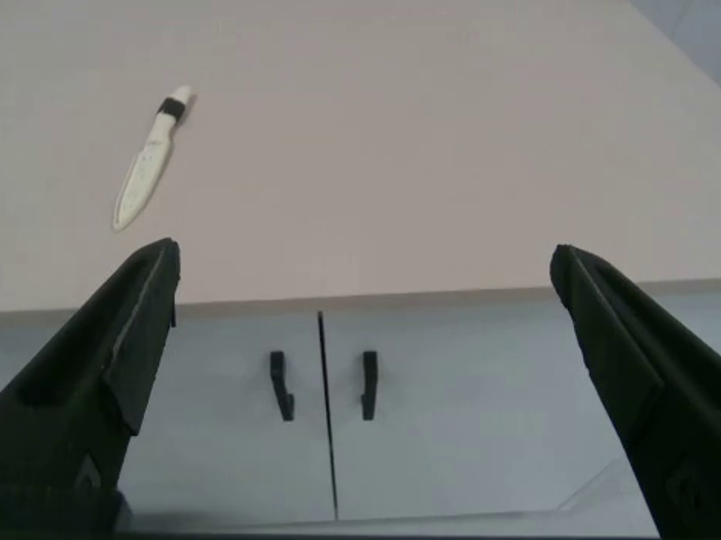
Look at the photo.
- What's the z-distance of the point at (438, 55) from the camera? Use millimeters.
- About 597 mm
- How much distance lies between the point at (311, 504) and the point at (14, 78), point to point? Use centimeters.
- About 72.0 cm
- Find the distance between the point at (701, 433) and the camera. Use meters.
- About 0.078 m
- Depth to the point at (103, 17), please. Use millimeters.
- About 659 mm
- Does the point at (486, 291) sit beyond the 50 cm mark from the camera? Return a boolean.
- False
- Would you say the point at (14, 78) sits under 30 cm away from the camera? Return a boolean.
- False
